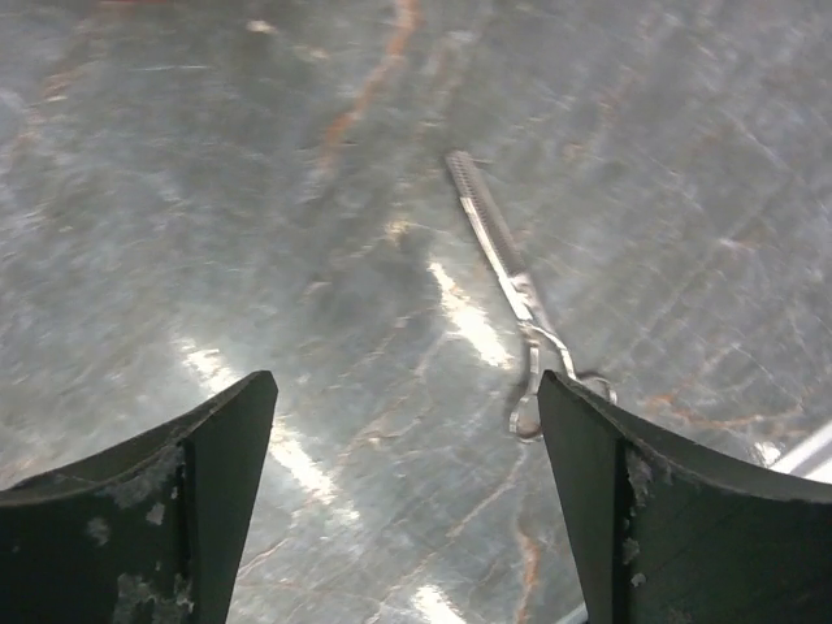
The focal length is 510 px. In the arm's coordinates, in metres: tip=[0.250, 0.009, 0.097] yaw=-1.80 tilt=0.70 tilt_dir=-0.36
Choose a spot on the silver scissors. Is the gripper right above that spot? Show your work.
Silver scissors: pixel (489, 226)
Where the gripper would land: (388, 325)
Error right in the image ≈ 0.047 m
Error up in the image ≈ 0.045 m
Image right, in the arm's axes = (cos(yaw), sin(yaw)) = (cos(-1.80), sin(-1.80)) = (-0.227, -0.974)
Image up, in the arm's axes = (-sin(yaw), cos(yaw)) = (0.974, -0.227)
Move = error right × image right + error up × image up = 0.047 × (-0.227, -0.974) + 0.045 × (0.974, -0.227) = (0.033, -0.056) m
Goal = tip + move = (0.250, 0.009) + (0.033, -0.056) = (0.283, -0.047) m
Distance to move = √(0.033² + (-0.056)²) = 0.065 m
Lined up (within 0.02 m)? 0.065 ≥ 0.02, so no
